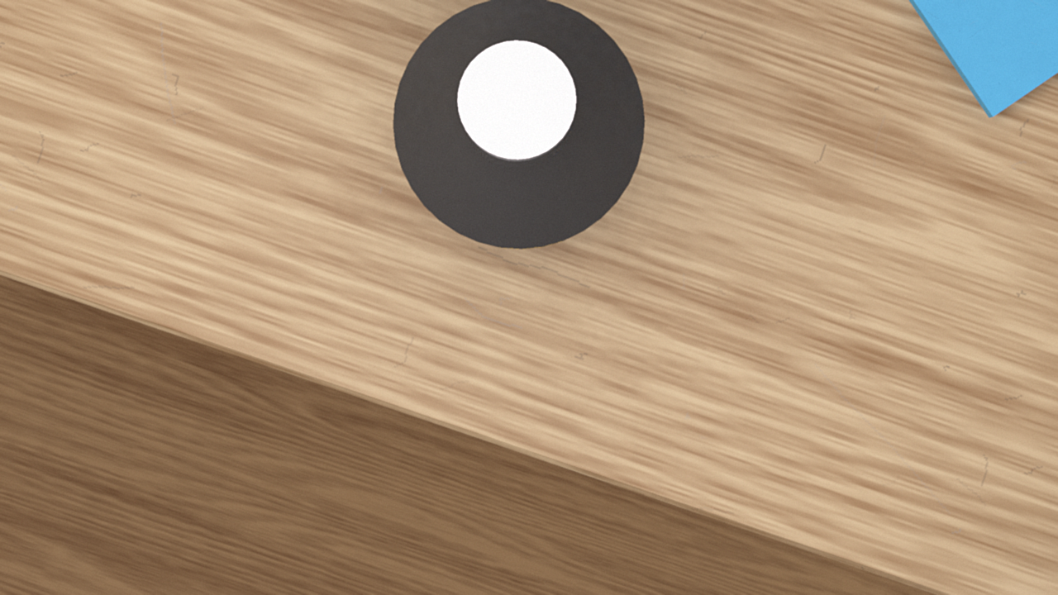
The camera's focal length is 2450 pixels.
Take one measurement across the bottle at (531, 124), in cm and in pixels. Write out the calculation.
Physical size ≈ 7.5 cm
Edges: (393, 124), (644, 124)
Size in pixels = 644 - 393 = 251 px
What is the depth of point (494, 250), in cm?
92.6
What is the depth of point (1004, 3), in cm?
91.6
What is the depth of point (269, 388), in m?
1.844
